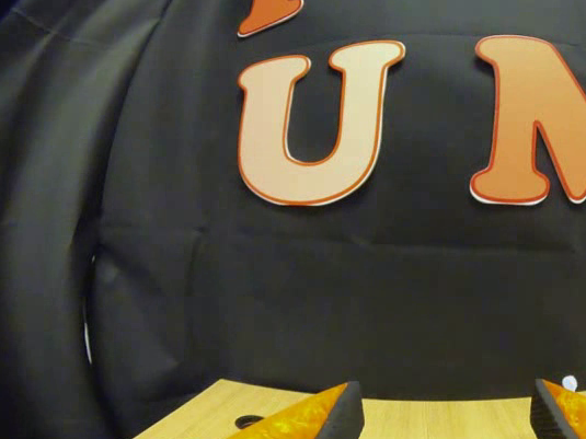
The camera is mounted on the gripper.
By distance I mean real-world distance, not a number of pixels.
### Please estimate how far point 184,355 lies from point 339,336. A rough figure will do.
I get 36 cm.

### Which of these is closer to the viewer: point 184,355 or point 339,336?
Going with point 339,336.

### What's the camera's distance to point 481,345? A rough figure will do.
Roughly 48 cm from the viewpoint.

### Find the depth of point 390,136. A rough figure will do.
Its depth is about 56 cm.

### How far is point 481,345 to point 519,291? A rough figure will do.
Straight line: 12 cm.

